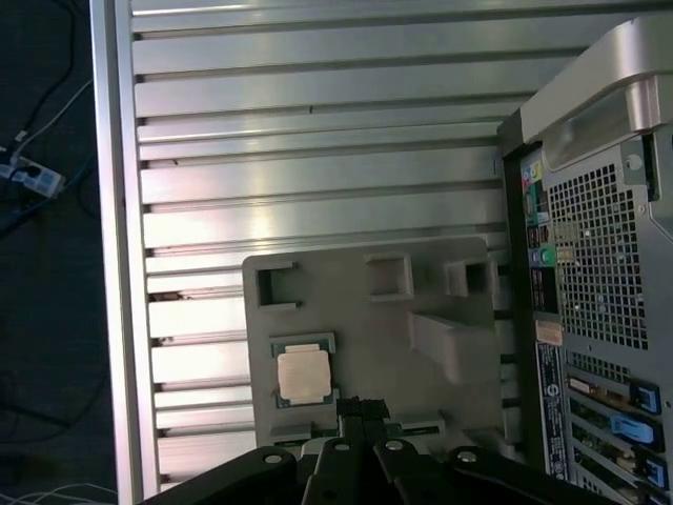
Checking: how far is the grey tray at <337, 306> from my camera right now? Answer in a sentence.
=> In camera coordinates, the grey tray at <337, 306> has a depth of 36.3cm.
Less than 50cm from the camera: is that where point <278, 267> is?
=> Yes
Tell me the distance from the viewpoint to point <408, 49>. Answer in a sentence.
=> Along the camera's viewing axis, point <408, 49> is 38.0cm out.
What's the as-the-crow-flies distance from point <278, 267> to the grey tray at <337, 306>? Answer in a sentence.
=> Point <278, 267> and the grey tray at <337, 306> are 6.7cm apart.
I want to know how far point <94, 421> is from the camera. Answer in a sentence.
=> Looking through the camera, point <94, 421> is about 115.6cm away.
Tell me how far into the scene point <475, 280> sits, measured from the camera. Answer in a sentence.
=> Point <475, 280> lies at roughly 35.1cm from the camera.
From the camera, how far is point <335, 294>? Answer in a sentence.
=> In this image, the depth of point <335, 294> is roughly 36.3cm.
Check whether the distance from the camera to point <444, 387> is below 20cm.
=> No
